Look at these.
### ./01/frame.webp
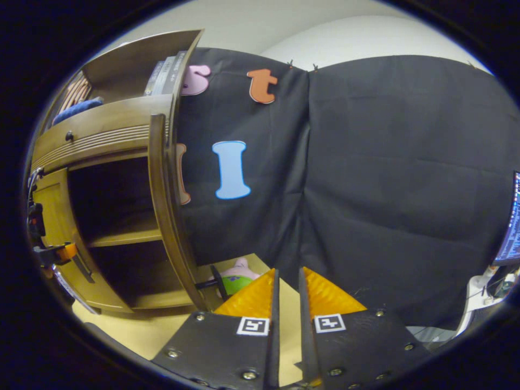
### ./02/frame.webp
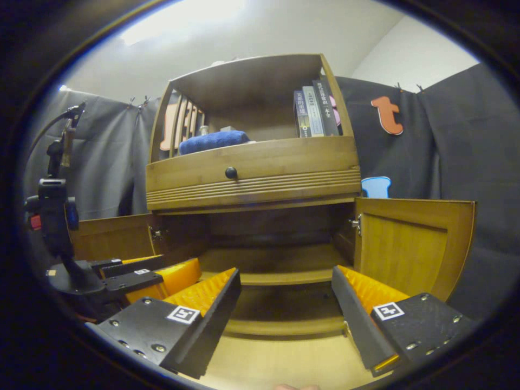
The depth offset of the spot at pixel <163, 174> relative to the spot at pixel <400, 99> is -8.6 inches.
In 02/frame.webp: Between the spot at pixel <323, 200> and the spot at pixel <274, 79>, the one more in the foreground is the spot at pixel <323, 200>.
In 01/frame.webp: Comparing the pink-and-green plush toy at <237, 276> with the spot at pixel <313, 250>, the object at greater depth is the spot at pixel <313, 250>.
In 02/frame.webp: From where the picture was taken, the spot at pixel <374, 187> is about 25.8 inches away.
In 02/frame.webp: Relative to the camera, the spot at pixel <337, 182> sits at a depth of 12.1 inches.
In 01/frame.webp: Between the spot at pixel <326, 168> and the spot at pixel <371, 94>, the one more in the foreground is the spot at pixel <371, 94>.
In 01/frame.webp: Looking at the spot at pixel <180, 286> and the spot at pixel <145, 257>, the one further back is the spot at pixel <145, 257>.
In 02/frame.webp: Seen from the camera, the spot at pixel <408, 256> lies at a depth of 6.1 inches.
